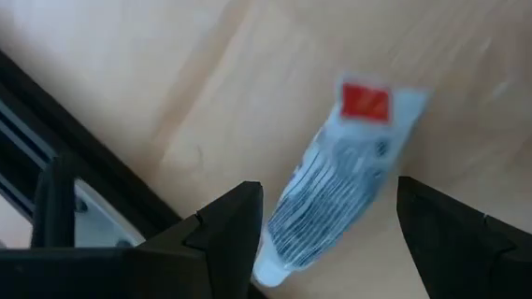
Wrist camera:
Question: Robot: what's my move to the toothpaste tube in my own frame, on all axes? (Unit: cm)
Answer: right: 0.9, up: 1.4, forward: 0.3

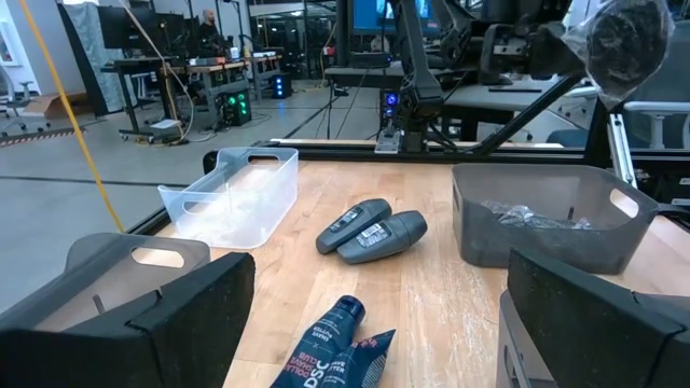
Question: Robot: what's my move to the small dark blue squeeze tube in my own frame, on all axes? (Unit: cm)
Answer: left: 2.7, down: 14.7, forward: 12.8

